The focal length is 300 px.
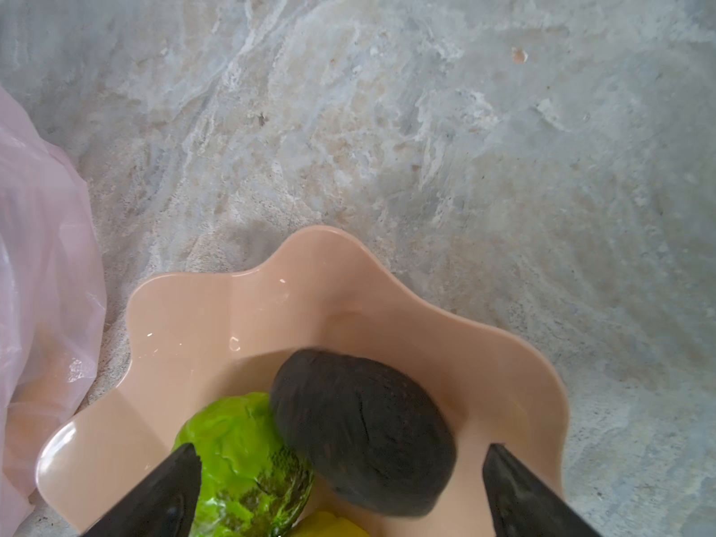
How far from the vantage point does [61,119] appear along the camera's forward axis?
290 millimetres

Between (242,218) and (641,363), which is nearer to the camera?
(641,363)

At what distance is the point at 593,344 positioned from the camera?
0.534 feet

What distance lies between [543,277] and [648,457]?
3.61 inches

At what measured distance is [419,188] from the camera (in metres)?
0.198

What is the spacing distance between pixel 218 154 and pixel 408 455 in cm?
23.6

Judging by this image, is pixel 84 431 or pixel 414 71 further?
pixel 414 71

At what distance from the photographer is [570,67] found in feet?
0.628

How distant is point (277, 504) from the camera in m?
0.130

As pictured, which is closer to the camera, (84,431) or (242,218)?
(84,431)

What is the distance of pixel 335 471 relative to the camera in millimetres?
128

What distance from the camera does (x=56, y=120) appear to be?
29.2 cm

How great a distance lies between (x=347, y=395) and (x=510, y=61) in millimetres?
210

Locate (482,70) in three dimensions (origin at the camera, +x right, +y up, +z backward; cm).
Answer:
(7.7, 11.6, -20.3)

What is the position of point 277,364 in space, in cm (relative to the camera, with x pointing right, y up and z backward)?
(-5.0, -5.6, -18.1)

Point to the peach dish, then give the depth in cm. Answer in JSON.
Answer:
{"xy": [213, 334], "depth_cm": 17.0}

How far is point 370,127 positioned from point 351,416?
173 millimetres

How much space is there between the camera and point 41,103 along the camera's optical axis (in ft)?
0.996

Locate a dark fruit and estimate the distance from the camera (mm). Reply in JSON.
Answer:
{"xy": [363, 432], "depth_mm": 126}
